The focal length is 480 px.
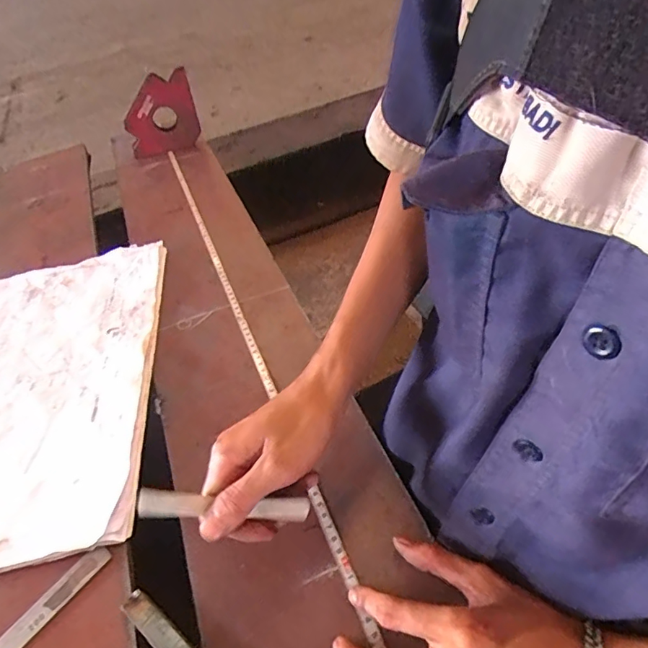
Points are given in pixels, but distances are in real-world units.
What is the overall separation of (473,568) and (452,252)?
8.93 inches

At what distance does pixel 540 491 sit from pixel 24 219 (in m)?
0.836

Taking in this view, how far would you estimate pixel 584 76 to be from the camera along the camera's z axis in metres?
0.153

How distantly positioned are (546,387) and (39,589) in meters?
0.389

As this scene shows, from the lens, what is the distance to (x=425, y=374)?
367 mm

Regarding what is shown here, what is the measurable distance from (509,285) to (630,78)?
0.085m

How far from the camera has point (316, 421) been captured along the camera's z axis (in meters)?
0.326

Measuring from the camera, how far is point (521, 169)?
0.179 meters

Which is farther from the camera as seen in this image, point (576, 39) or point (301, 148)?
point (301, 148)

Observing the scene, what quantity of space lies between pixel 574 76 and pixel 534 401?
142mm

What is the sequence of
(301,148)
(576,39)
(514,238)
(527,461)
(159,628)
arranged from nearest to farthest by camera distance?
(576,39)
(514,238)
(527,461)
(159,628)
(301,148)

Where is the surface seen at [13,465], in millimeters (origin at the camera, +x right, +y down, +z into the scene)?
(-285, 130, 444)

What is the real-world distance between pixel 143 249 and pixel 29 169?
398 millimetres

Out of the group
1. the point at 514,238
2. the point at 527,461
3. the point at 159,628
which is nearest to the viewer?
the point at 514,238

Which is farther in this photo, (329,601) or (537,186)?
(329,601)

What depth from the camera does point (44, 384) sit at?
0.515 metres

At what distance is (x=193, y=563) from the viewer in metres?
0.364

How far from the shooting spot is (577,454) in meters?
0.220

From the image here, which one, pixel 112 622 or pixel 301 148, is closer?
pixel 112 622

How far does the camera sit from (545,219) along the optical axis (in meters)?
0.174

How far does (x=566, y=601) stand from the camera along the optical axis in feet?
0.995

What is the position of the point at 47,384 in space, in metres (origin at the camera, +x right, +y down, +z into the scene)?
(-0.295, 0.065, 0.515)

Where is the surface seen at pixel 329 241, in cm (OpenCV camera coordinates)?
(2.5, -37.5, 219.2)
